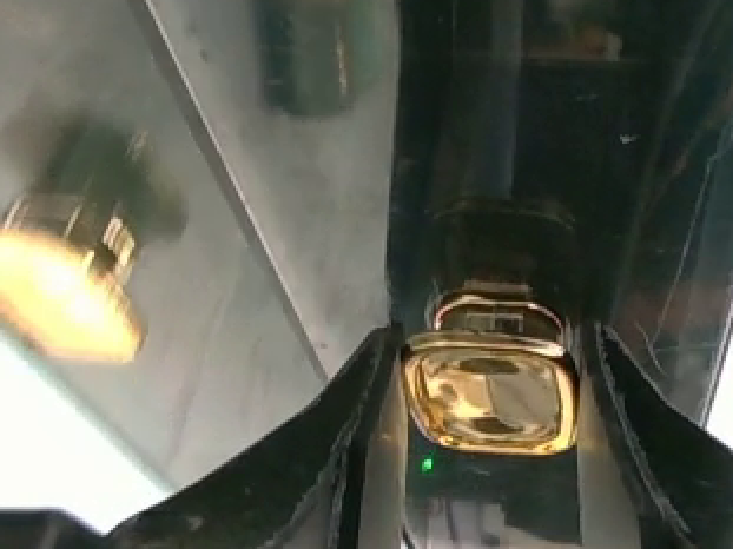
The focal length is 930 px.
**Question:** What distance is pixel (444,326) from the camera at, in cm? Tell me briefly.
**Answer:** Pixel (444,326) has a depth from the camera of 14.3 centimeters.

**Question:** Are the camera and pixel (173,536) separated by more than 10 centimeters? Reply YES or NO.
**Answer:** NO.

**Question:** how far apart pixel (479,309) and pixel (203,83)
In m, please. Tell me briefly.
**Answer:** Between pixel (479,309) and pixel (203,83), the distance is 0.052 meters.

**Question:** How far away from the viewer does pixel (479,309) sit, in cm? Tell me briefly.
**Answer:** Pixel (479,309) lies at roughly 14.2 centimeters from the camera.

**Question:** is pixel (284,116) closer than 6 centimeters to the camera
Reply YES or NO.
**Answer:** NO.

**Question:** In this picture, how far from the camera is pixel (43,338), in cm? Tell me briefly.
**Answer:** The z-distance from the camera to pixel (43,338) is 18.0 centimeters.

